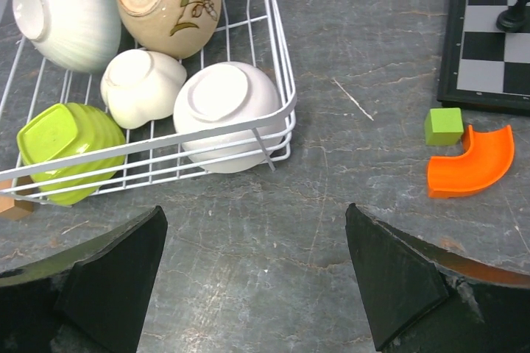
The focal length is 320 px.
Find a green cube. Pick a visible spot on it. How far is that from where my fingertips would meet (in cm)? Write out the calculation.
Where the fingertips would meet: at (254, 213), depth ≈ 15.0 cm
Green cube: at (442, 123), depth ≈ 27.5 cm
Forward = object depth - fingertip depth = 27.5 - 15.0 = 12.5 cm
Right of the fingertips ≈ 16.2 cm
Down from the fingertips ≈ -6.4 cm
Total distance = sqrt(forward^2 + right^2 + down^2) = sqrt(12.5^2 + 16.2^2 + (-6.4)^2) = 21.4 cm
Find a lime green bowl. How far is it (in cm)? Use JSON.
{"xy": [72, 130], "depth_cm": 30.2}
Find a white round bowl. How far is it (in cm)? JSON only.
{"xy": [74, 29], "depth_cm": 32.7}
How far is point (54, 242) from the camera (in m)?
0.343
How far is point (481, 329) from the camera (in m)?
0.060
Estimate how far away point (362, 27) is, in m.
0.369
